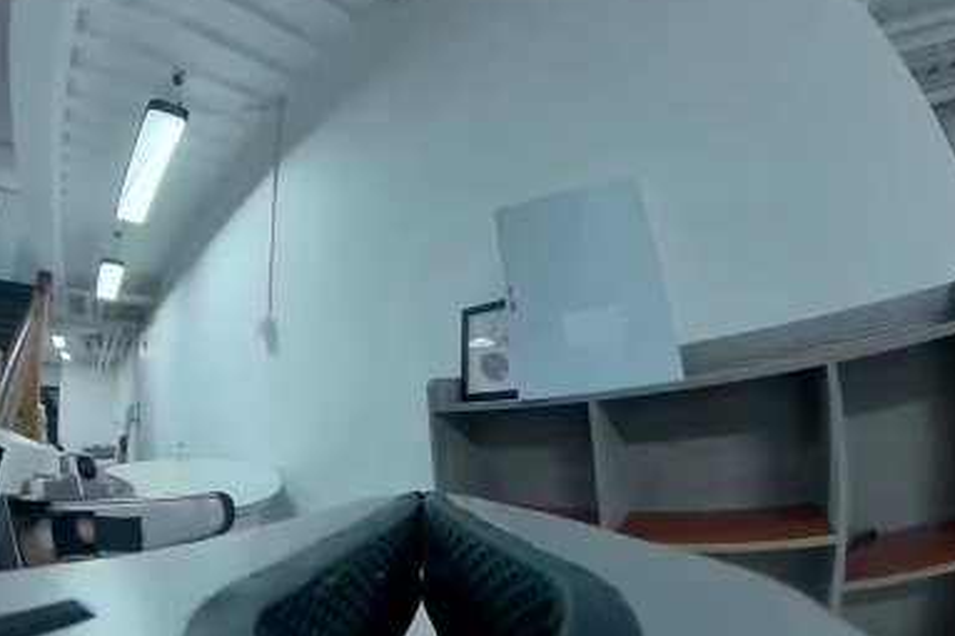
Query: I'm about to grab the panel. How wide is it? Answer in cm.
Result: 24.1cm
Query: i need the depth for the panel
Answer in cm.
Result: 54.7cm
